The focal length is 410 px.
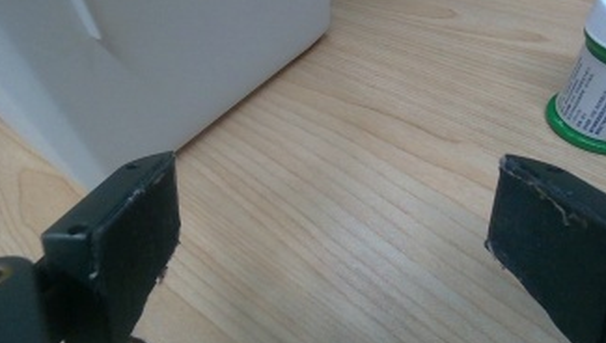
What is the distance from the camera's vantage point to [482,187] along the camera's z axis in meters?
0.156

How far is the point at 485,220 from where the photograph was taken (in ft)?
0.479

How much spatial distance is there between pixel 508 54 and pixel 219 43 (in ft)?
0.481

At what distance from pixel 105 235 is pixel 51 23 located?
78 millimetres

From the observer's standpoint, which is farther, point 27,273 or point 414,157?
point 414,157

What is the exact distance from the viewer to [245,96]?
0.633 ft

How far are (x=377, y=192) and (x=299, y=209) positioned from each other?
0.102ft

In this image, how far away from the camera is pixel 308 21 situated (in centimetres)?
20.6

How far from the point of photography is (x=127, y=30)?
128mm

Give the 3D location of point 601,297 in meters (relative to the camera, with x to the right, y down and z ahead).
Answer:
(0.048, 0.020, 0.067)

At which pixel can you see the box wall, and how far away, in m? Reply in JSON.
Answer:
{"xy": [179, 19], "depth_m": 0.142}

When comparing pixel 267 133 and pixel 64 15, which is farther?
pixel 267 133

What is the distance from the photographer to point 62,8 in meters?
0.109

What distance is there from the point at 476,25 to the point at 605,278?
0.644 ft

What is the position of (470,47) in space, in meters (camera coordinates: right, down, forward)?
(0.089, -0.066, 0.214)

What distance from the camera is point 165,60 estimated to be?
5.73 inches

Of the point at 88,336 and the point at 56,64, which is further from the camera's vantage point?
the point at 56,64

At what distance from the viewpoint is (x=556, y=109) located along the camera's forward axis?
0.562 feet
